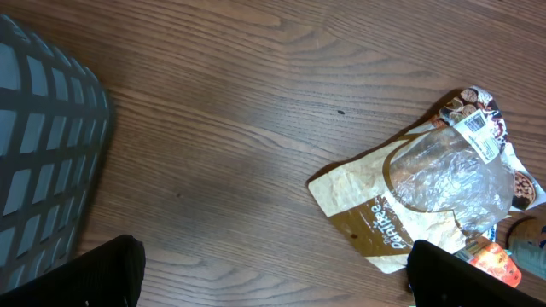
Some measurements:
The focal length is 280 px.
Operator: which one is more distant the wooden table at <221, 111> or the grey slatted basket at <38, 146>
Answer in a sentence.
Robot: It would be the wooden table.
